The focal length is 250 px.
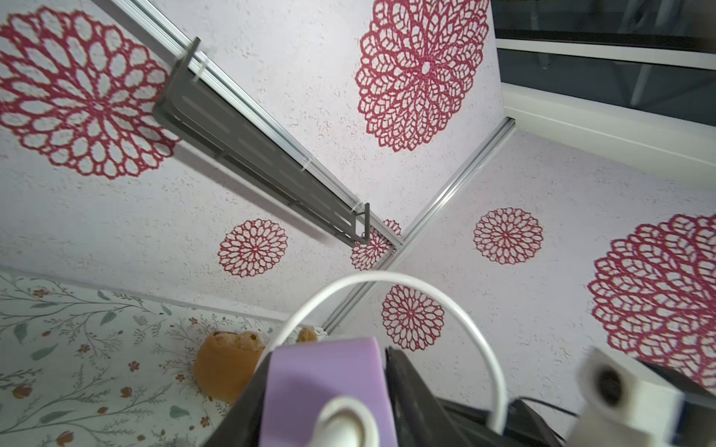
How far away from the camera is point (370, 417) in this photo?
2.53 inches

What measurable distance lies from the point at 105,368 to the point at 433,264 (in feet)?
2.672

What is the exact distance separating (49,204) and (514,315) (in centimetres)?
98.0

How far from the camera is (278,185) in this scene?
0.415 m

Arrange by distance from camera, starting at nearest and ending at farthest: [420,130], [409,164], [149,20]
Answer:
[149,20] → [420,130] → [409,164]

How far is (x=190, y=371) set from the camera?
0.450 meters

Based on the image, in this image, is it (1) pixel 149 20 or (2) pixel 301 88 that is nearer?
(1) pixel 149 20

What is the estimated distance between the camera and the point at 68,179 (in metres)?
0.368

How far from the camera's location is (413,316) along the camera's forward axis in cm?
81.7

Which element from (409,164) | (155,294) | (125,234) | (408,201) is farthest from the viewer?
(408,201)

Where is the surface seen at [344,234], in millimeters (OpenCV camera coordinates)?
(8, 28, 595)

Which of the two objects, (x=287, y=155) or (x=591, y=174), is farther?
(x=591, y=174)

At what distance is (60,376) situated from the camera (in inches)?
12.84

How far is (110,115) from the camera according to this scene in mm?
355

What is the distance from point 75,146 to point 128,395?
1.129 feet

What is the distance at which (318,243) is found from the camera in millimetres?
722

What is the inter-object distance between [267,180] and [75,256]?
0.354m

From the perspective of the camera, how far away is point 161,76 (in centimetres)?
36.1

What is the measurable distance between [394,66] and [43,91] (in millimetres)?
562

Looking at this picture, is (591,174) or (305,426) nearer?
(305,426)

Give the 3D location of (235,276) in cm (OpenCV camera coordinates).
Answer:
(-26.4, 12.9, 63.0)

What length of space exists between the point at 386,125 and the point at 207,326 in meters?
0.601

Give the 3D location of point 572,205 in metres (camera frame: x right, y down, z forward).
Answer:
(0.631, -0.042, 0.676)
